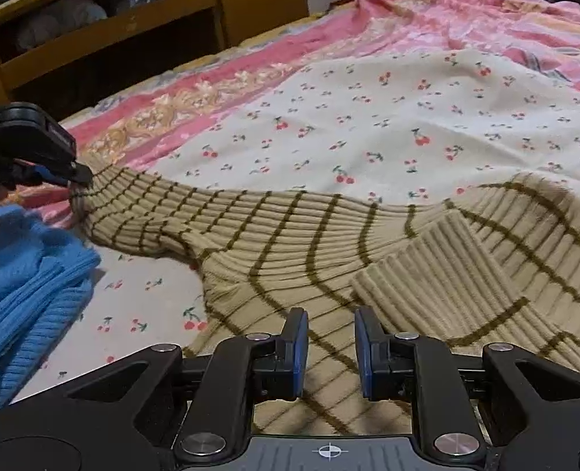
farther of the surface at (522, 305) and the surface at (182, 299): The surface at (182, 299)
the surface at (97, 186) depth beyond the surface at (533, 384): 326 millimetres
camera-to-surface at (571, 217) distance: 209 millimetres
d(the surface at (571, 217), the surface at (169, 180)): 315 millimetres
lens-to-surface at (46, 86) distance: 929 millimetres
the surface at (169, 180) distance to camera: 371 millimetres
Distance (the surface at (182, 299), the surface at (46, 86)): 966 millimetres
